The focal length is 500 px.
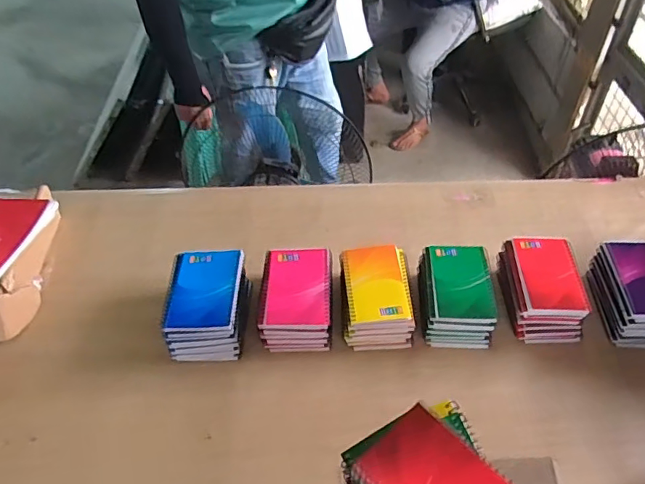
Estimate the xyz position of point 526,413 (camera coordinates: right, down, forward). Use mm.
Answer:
(264, 222, 618)

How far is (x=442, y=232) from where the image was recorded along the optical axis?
33.53 inches

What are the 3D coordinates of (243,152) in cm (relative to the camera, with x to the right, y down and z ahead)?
(-24.1, -27.7, 160.1)

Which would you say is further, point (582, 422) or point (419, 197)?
point (419, 197)

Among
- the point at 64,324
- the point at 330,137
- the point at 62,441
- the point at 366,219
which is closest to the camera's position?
the point at 62,441

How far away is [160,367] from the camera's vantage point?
2.270 feet

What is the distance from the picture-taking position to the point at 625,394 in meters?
0.63

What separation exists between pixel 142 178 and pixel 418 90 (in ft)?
4.96

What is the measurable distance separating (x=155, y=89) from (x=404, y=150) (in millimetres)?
1304

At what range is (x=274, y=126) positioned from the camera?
115.6cm

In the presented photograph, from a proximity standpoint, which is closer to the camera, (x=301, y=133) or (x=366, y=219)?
(x=366, y=219)

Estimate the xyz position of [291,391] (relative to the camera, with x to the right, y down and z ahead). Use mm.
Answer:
(-38, 195, 654)

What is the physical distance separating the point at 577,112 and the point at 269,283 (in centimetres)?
209.5

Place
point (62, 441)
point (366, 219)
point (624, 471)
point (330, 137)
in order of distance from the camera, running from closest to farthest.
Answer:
point (624, 471) → point (62, 441) → point (366, 219) → point (330, 137)

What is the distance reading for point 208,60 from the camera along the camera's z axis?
54.92 inches

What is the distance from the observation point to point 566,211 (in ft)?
2.91

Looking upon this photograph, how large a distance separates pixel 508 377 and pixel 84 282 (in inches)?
25.24

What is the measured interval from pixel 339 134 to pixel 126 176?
4.494ft

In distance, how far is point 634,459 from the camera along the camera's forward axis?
1.849 ft

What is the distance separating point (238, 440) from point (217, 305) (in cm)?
17.2

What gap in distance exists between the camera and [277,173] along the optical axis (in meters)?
1.10

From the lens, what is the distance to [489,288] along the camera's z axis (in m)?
0.68

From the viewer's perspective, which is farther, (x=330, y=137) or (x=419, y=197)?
(x=330, y=137)
